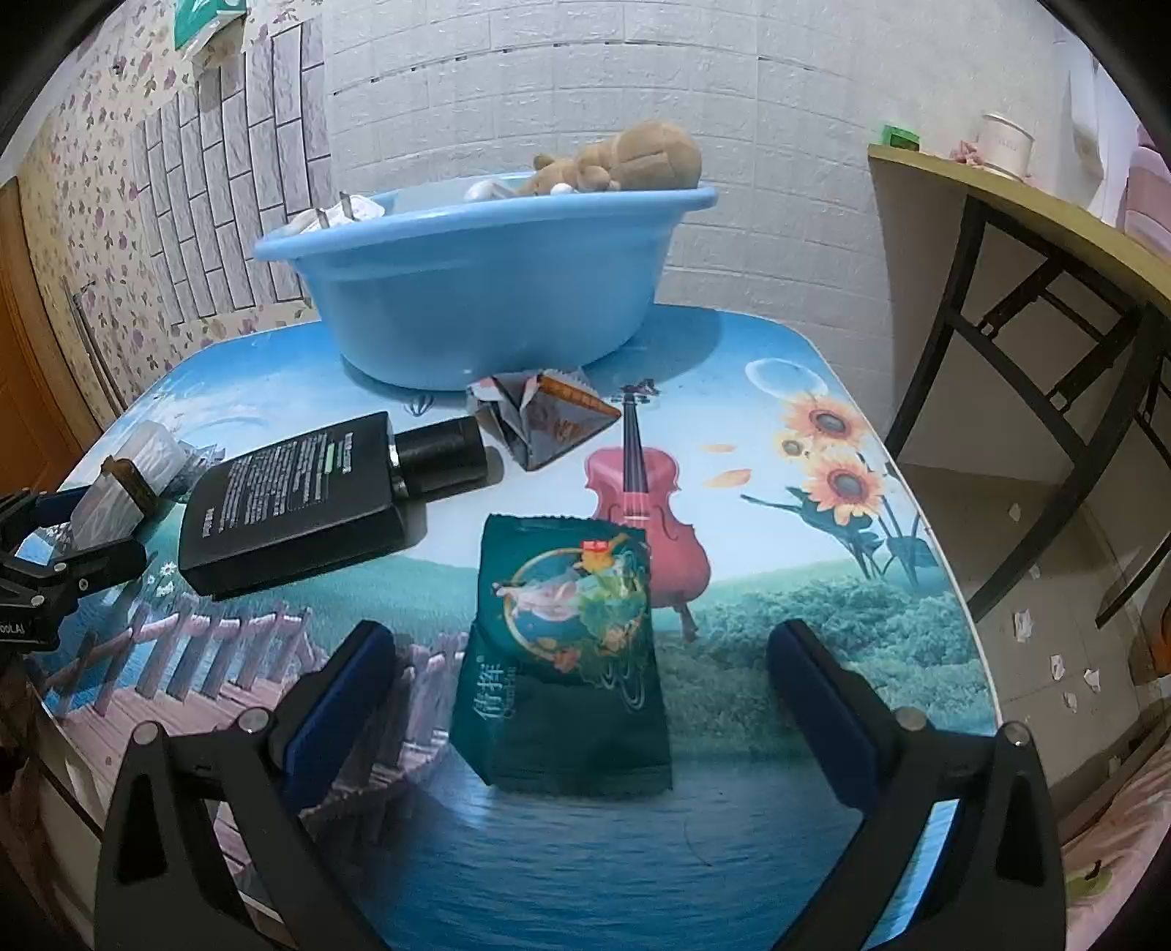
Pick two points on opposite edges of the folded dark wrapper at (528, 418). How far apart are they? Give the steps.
Actual size ≈ 3.4 cm
Edge pixels: (502, 444), (567, 381)
Size in pixels = √((567 − 502)² + (444 − 381)²) = 91 px
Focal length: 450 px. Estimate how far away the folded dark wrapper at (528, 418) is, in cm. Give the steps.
Distance from the camera = focal length × actual size / size in pixels = 450 × 3.4 / 91 = 16.8 cm
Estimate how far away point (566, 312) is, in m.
0.174
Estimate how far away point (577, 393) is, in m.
0.169
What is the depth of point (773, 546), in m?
0.140
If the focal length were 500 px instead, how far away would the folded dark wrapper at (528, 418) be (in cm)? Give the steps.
Distance from the camera = focal length × actual size / size in pixels = 500 × 3.4 / 91 = 18.7 cm
